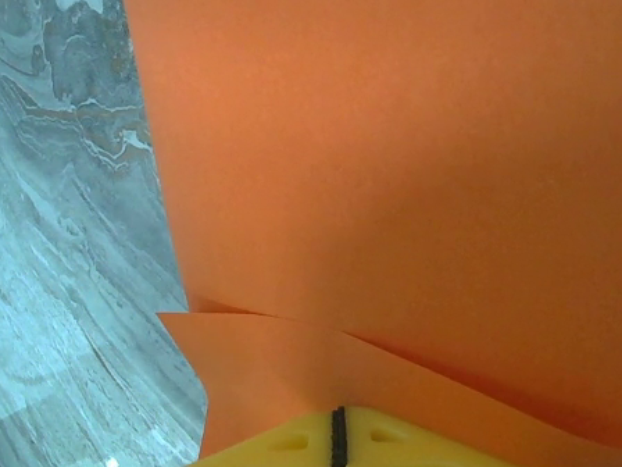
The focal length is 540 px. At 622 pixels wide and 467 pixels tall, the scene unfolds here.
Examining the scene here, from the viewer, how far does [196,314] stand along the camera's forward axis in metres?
0.12

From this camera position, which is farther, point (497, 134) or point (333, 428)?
point (333, 428)

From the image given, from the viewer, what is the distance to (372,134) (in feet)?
0.24

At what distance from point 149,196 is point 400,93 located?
0.07 meters

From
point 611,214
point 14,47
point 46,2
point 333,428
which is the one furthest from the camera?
point 14,47

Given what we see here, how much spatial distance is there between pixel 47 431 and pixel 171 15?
0.23 m

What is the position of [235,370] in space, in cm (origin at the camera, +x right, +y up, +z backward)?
(-1.6, -2.8, -11.3)

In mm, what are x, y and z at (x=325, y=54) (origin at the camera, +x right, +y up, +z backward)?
(2, 24, -74)

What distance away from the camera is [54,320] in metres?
0.20

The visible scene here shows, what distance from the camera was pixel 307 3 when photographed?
0.241ft

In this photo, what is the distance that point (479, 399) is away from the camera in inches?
2.91

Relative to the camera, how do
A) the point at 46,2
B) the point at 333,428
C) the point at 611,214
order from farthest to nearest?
the point at 46,2 > the point at 333,428 > the point at 611,214

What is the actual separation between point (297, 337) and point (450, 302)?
1.29 inches

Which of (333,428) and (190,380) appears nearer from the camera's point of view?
(333,428)

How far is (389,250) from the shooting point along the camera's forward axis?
77 mm

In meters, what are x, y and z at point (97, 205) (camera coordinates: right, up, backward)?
(-0.055, 0.007, -0.142)

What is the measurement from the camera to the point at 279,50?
0.261 ft

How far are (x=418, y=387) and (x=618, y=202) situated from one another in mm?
41

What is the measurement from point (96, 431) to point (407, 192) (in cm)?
17.7

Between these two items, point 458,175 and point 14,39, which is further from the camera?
point 14,39

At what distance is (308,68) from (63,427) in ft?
0.71

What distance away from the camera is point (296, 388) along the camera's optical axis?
10.1 cm

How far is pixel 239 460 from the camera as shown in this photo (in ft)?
0.24
